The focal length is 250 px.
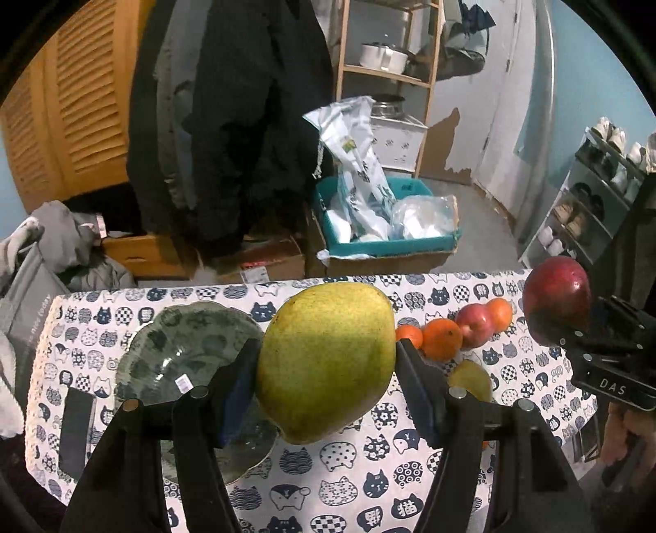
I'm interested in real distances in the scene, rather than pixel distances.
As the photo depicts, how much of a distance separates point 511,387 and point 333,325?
42.5 centimetres

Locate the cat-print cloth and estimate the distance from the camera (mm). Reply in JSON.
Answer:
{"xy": [349, 472], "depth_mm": 220}

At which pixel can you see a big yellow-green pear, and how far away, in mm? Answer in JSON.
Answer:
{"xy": [326, 361], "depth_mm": 86}

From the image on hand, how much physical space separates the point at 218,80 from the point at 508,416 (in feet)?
1.823

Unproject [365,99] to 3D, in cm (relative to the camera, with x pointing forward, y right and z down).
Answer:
(49.2, 9.5, -42.7)

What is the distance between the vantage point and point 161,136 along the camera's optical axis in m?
0.382

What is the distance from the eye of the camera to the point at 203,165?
0.420 meters

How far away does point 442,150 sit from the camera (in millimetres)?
1488

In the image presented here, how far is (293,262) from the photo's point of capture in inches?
29.38

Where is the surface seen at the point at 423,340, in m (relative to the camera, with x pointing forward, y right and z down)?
(0.337, 0.141, 0.092)

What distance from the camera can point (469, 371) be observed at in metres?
0.281

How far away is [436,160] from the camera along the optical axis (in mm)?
1543

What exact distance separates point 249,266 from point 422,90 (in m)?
0.992

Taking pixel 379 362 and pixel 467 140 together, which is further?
pixel 467 140

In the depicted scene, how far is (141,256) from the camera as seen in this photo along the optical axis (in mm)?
706

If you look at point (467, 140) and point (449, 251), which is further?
point (467, 140)

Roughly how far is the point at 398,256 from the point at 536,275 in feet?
1.403

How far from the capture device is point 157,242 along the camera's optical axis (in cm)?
67.6

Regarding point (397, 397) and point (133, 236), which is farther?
point (133, 236)

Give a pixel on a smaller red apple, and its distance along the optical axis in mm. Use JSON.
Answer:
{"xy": [474, 326], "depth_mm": 335}
